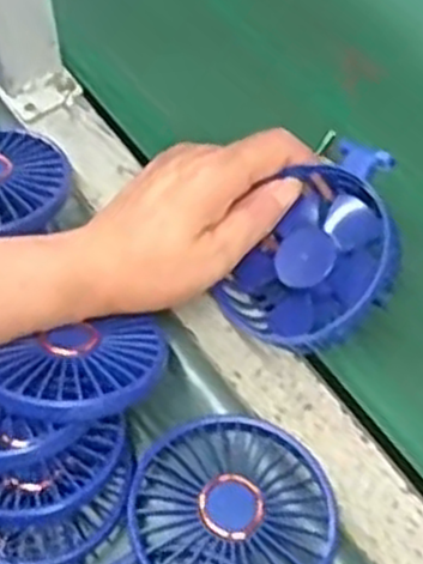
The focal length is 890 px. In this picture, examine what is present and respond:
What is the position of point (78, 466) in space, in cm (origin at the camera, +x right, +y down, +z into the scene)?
(-6.0, 8.2, 40.5)

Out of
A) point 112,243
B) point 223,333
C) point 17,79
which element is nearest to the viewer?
point 112,243

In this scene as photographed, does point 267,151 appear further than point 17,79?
No

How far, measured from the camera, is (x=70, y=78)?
515mm

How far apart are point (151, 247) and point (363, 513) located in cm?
15.0

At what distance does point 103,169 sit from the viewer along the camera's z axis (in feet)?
1.617

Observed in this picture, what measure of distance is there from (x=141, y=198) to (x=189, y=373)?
8.9 centimetres

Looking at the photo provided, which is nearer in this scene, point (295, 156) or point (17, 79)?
point (295, 156)

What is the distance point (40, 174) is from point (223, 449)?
0.553ft

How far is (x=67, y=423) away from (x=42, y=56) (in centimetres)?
22.6

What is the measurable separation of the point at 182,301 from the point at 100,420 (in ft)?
0.229

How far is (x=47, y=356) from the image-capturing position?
1.337 ft

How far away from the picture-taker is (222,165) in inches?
16.49

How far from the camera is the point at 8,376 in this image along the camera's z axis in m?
0.400

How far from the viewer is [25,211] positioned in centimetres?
45.1

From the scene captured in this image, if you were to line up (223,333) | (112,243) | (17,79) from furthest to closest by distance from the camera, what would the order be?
(17,79) → (223,333) → (112,243)

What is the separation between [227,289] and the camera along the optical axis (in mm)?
447

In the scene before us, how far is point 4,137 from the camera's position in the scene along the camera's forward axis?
486 mm

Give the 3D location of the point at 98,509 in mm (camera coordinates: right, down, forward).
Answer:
(-51, 102, 410)

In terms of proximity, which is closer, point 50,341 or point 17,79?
point 50,341

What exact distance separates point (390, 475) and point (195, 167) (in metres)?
0.165

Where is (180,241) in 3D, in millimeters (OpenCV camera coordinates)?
(-14, -19, 409)

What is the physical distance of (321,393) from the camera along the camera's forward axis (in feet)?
1.441
